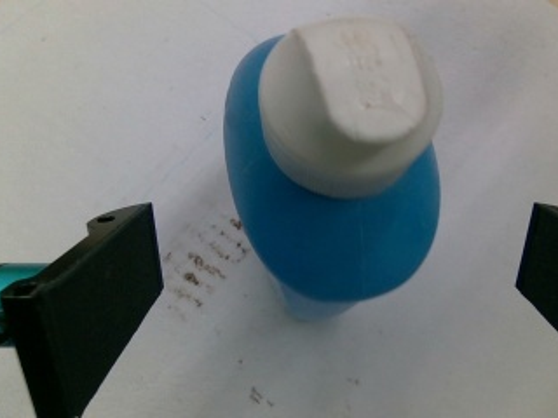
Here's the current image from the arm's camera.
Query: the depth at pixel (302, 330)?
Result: approximately 9 inches
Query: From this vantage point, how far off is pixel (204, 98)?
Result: approximately 11 inches
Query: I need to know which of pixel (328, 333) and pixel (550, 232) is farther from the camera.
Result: pixel (328, 333)
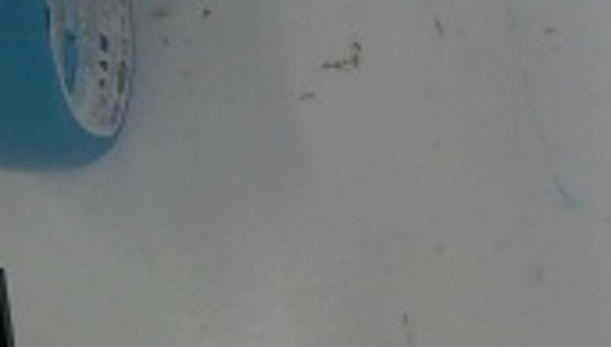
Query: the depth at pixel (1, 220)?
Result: approximately 10 inches
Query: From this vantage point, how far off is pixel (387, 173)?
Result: approximately 11 inches
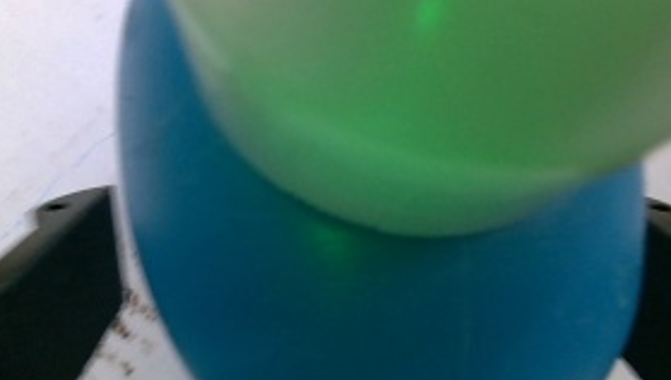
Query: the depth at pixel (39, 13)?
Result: approximately 9 inches
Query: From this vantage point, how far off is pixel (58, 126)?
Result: approximately 8 inches
